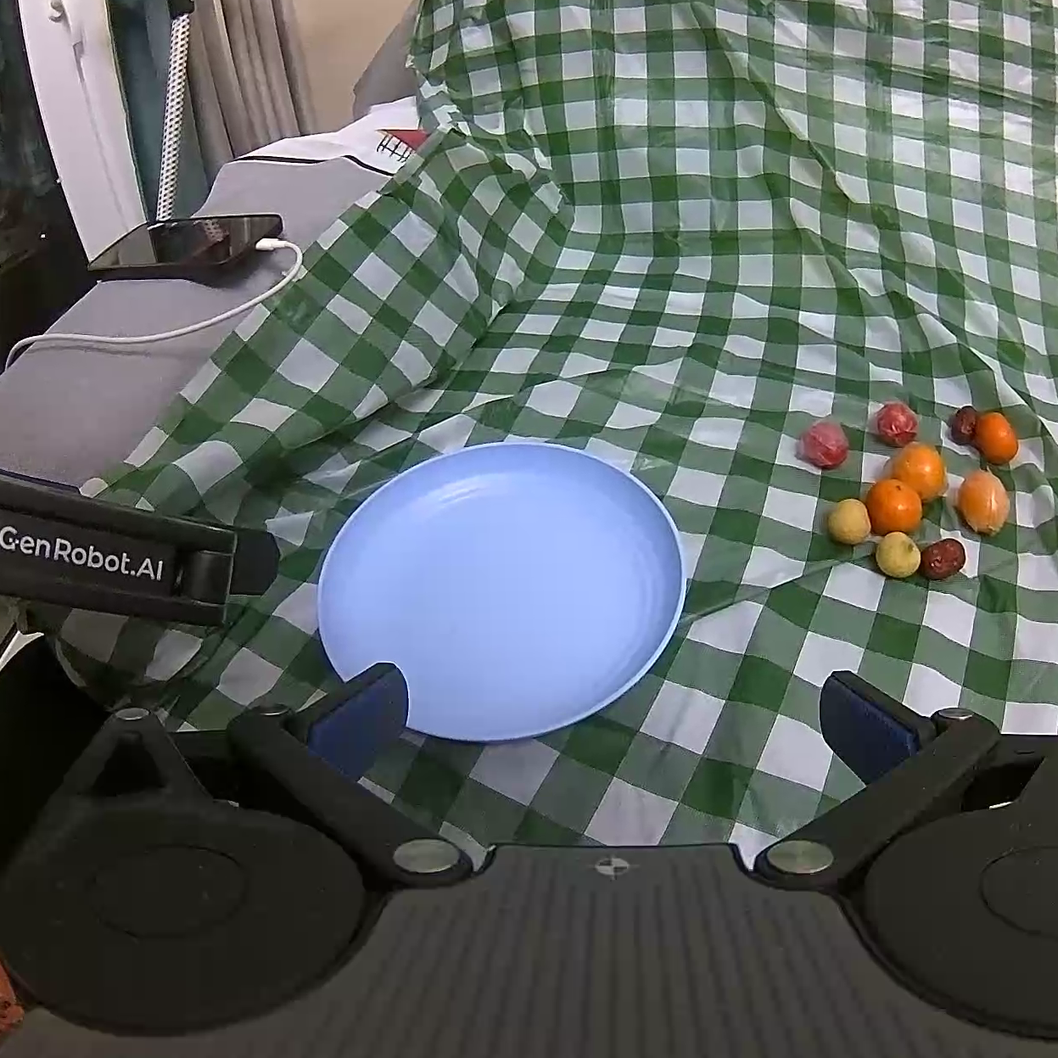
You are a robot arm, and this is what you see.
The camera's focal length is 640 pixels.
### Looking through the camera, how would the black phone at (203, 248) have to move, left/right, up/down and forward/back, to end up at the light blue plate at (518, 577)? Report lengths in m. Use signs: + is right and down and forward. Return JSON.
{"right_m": 0.223, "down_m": 0.215, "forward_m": 0.021}

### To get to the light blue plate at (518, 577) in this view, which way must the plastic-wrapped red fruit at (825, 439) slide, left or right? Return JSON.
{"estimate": "left"}

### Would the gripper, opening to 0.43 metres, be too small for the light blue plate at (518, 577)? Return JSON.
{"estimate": false}

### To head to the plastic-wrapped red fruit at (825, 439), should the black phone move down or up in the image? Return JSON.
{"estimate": "down"}

